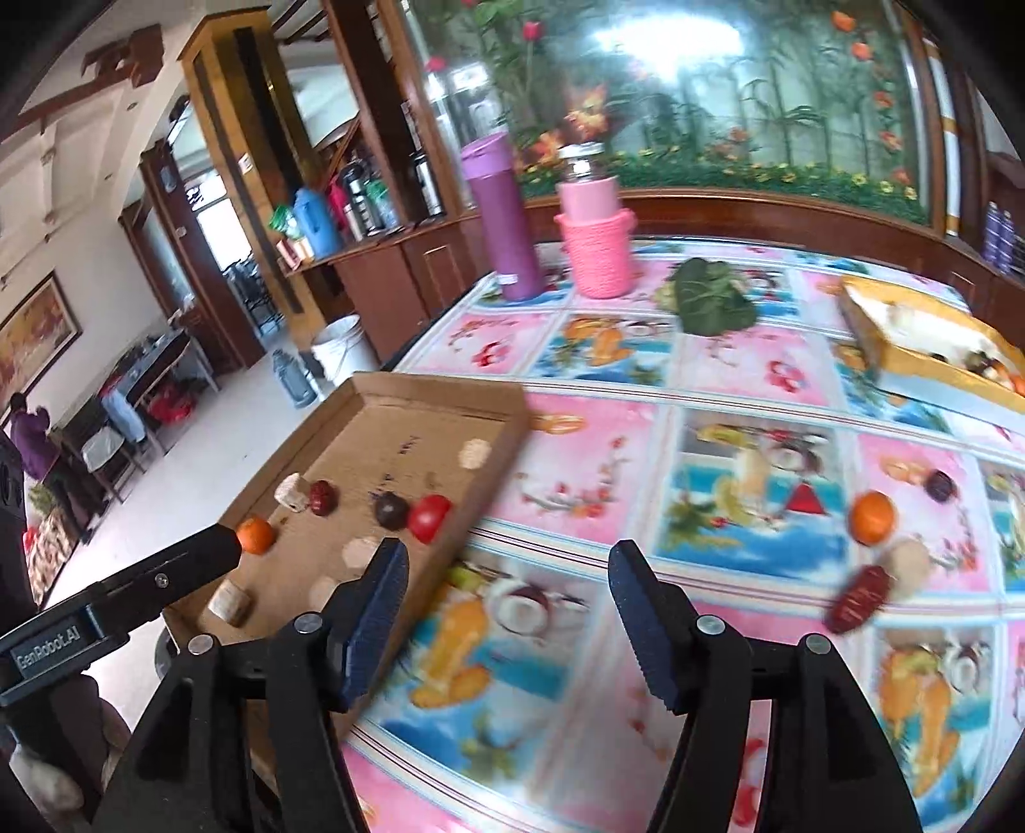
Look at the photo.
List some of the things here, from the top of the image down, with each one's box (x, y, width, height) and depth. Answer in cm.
- purple bottle: [461, 133, 84, 168], 37.1 cm
- pink bottle: [555, 143, 81, 156], 37.7 cm
- blue plastic jug: [293, 187, 50, 72], 135.9 cm
- green leafy vegetable: [671, 258, 86, 78], 33.3 cm
- white bucket: [311, 315, 69, 70], 178.1 cm
- blue plastic jug: [272, 349, 45, 59], 193.7 cm
- brown cardboard box: [164, 373, 366, 300], 33.1 cm
- beige round food piece: [459, 438, 32, 32], 26.8 cm
- dark round fruit: [309, 480, 29, 36], 28.1 cm
- dark round fruit: [373, 491, 37, 40], 25.2 cm
- red tomato: [407, 494, 46, 50], 23.5 cm
- beige round food piece: [341, 536, 40, 33], 23.1 cm
- beige round food piece: [308, 575, 33, 36], 20.9 cm
- beige round food piece: [207, 579, 45, 48], 21.8 cm

